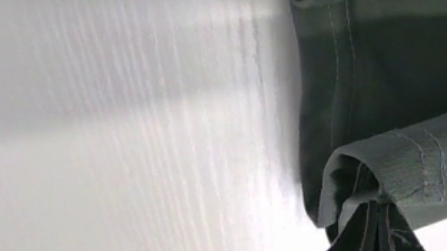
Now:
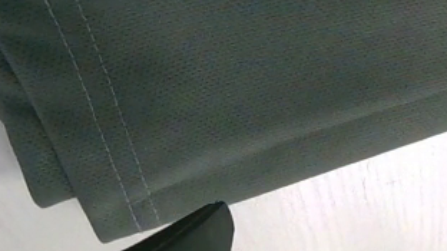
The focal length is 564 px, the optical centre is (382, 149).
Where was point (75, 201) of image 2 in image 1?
[303, 187]
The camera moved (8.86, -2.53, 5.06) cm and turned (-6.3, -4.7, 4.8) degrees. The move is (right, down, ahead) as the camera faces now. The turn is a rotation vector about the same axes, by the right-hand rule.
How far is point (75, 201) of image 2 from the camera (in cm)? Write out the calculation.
Match in image 1: (303, 187)
Lens distortion: small
Without the rotation = (303, 187) rotated by (6.3, 4.7, -4.8) degrees = (351, 129)
Shift in x = 351 - 75 = 276 px
Pixels from centre = 351 - 382 = -31 px
Depth = (focal length * move right - pixels from centre * move ahead) / shift = (564 * 8.86 - (-31) * 5.06) / 276 = (4997.04 - (-156.86)) / 276 = 5153.9 / 276 = 18.7 cm
